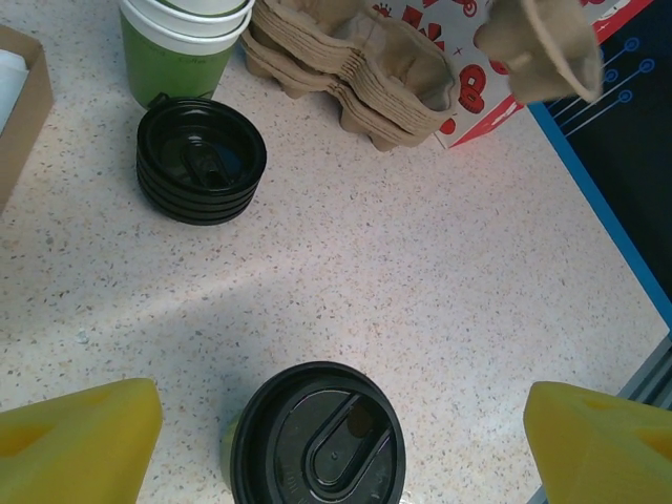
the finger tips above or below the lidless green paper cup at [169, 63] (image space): Below.
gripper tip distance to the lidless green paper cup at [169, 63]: 27.1 cm.
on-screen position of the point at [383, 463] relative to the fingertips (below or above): Below.
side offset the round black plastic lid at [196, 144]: Left 11.1 cm.
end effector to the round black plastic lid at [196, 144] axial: 24.1 cm.
